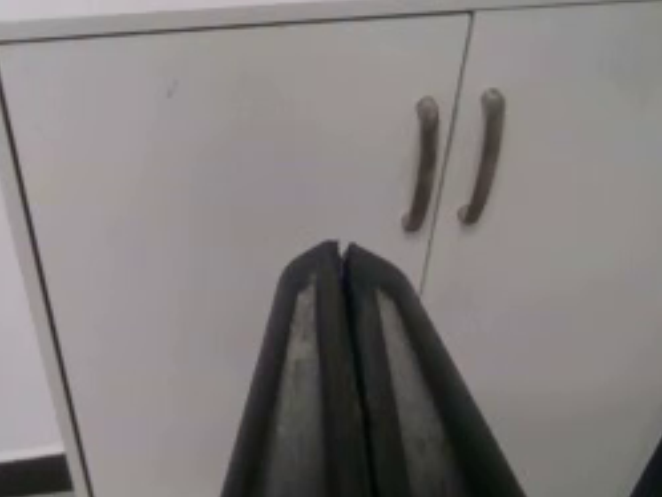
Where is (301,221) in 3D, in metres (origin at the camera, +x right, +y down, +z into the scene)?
(-0.020, -0.016, 0.552)

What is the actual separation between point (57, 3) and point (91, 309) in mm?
200

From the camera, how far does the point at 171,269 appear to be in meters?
0.545

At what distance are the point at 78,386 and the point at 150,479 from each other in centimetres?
13.5

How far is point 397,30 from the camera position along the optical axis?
48.2cm

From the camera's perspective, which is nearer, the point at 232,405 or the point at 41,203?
the point at 41,203

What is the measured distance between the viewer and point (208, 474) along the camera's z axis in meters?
0.704

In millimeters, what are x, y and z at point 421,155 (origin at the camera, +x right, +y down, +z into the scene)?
(53, -56, 535)

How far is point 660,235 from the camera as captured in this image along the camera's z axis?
0.641 m

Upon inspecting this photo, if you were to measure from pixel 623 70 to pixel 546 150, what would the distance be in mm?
64

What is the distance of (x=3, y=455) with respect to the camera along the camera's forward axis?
3.493ft

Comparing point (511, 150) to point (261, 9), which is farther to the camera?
point (511, 150)

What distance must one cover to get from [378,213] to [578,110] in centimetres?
13.7

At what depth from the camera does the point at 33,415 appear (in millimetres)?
1030

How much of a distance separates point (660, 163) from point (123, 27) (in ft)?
1.191

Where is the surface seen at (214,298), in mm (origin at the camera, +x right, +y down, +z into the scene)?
(-79, 34, 574)

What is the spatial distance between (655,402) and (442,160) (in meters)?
0.369

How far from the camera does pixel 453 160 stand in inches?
21.78

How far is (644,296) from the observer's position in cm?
68.2

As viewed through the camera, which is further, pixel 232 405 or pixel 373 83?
pixel 232 405

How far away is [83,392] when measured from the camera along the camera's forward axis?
596mm
